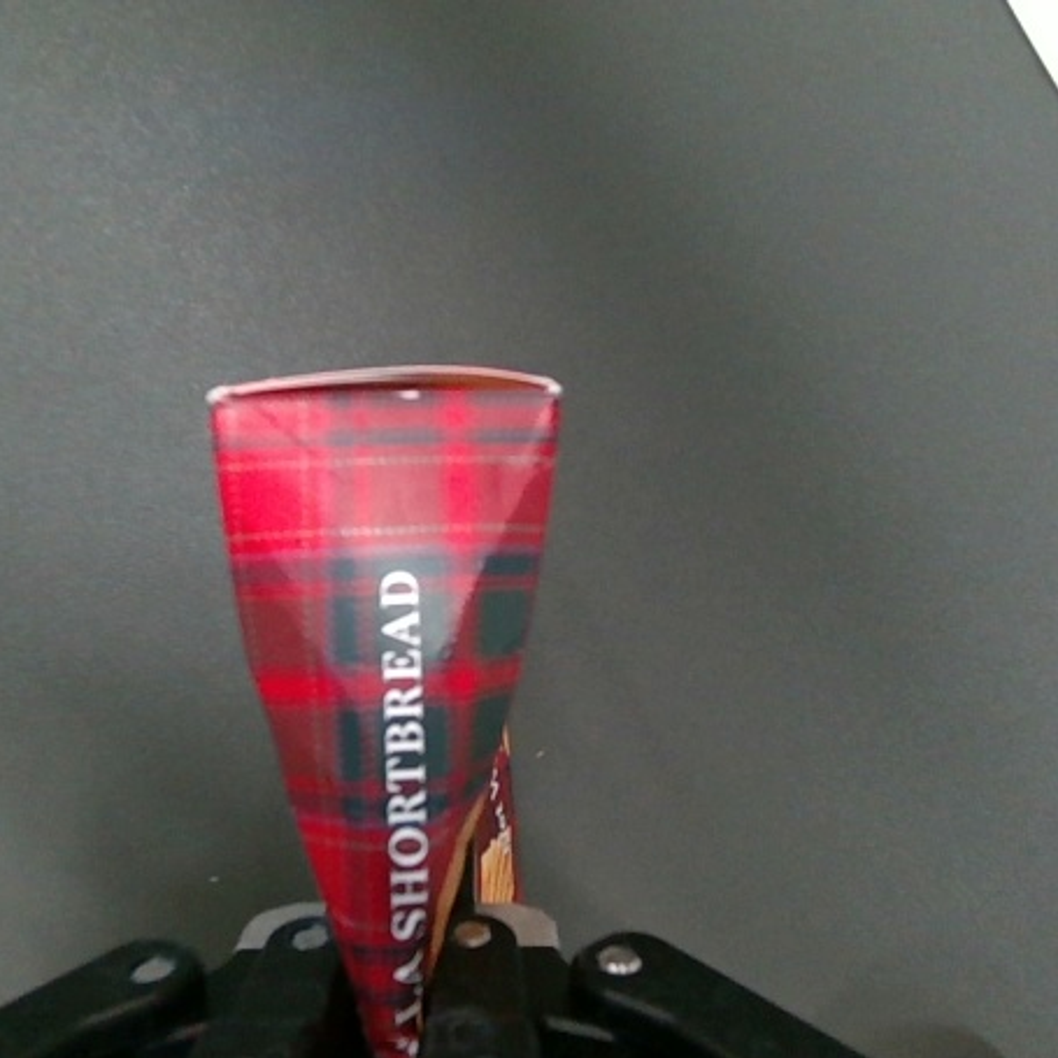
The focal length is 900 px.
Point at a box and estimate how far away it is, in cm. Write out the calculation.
Location: (391, 677)
Edge pixels: (381, 371), (435, 959)
Span in pixels = √((435 − 381)² + (959 − 371)²) = 590 px
Actual span ≈ 6.6 cm
Depth = focal length × actual span / span in pixels = 900 × 6.6 / 590 = 10.1 cm
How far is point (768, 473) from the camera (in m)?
0.22
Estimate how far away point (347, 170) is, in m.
0.20
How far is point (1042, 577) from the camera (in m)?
0.24
